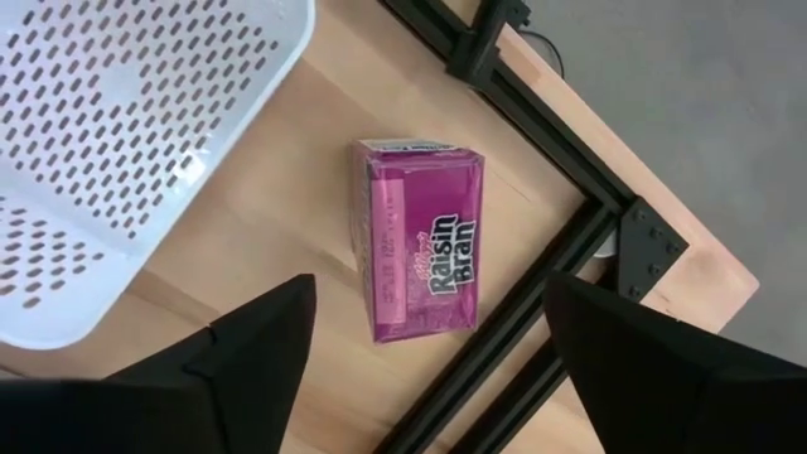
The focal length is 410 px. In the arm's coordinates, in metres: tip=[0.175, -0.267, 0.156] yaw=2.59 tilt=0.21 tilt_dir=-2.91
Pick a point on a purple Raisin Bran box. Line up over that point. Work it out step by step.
Purple Raisin Bran box: pixel (416, 175)
Spot straight below the gripper: (413, 253)
Gap right in the picture ≈ 0.002 m
Gap up in the picture ≈ 0.028 m
Picture right, in the arm's axes = (cos(yaw), sin(yaw)) = (cos(2.59), sin(2.59)) = (-0.852, 0.524)
Picture up, in the arm's axes = (-sin(yaw), cos(yaw)) = (-0.524, -0.852)
Move = gap right × picture right + gap up × picture up = 0.002 × (-0.852, 0.524) + 0.028 × (-0.524, -0.852) = (-0.016, -0.023) m
Target = tip + move = (0.175, -0.267) + (-0.016, -0.023) = (0.159, -0.290) m
Distance to move = √((-0.016)² + (-0.023)²) = 0.028 m
Lined up before moving (within 0.02 m)? 0.028 ≥ 0.02, so no
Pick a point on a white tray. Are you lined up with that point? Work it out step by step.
White tray: pixel (141, 80)
Spot straight below the gripper: (413, 253)
Gap right in the picture ≈ -0.134 m
Gap up in the picture ≈ 0.073 m
Picture right, in the arm's axes = (cos(yaw), sin(yaw)) = (cos(2.59), sin(2.59)) = (-0.852, 0.524)
Picture up, in the arm's axes = (-sin(yaw), cos(yaw)) = (-0.524, -0.852)
Move = gap right × picture right + gap up × picture up = -0.134 × (-0.852, 0.524) + 0.073 × (-0.524, -0.852) = (0.076, -0.132) m
Target = tip + move = (0.175, -0.267) + (0.076, -0.132) = (0.251, -0.399) m
Distance to move = √(0.076² + (-0.132)²) = 0.152 m
Lined up (within 0.02 m)? 0.152 ≥ 0.02, so no
